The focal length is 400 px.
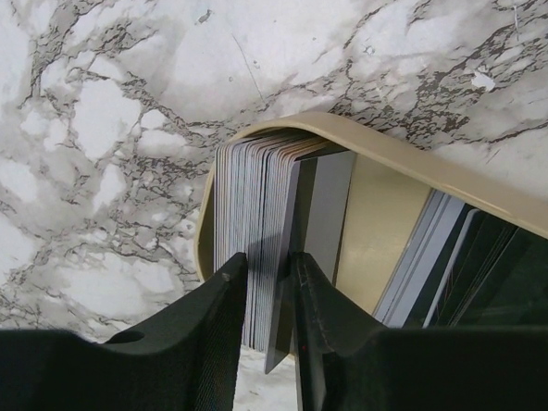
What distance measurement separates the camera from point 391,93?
167mm

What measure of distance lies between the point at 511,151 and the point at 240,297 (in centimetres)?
12.0

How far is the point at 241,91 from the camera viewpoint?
7.73 inches

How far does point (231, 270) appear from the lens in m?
0.123

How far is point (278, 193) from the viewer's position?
13.2cm

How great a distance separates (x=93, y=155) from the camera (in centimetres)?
25.2

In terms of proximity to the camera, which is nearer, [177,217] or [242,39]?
[242,39]

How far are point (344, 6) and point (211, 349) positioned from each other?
0.474ft

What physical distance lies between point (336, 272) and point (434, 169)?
7.4 cm

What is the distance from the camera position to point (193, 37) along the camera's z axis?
7.79 inches

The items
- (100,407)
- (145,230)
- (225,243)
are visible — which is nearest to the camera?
(100,407)

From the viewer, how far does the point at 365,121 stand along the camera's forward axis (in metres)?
0.176

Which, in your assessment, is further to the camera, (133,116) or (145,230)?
(145,230)

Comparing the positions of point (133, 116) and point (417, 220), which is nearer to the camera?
point (417, 220)

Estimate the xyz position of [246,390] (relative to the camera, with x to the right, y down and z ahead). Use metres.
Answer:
(-0.018, 0.121, 0.262)

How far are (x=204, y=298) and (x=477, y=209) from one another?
0.381ft

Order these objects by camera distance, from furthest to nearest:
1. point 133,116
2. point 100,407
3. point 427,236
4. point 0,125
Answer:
point 0,125, point 133,116, point 427,236, point 100,407

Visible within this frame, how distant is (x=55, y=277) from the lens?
311 millimetres

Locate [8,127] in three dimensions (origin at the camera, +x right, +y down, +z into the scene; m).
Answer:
(-0.180, -0.053, 0.278)

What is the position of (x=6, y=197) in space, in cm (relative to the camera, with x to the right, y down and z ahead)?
(-19.9, -0.6, 30.5)

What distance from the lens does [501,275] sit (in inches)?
6.28

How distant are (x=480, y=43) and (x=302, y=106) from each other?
0.077 metres

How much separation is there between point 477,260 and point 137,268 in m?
0.206
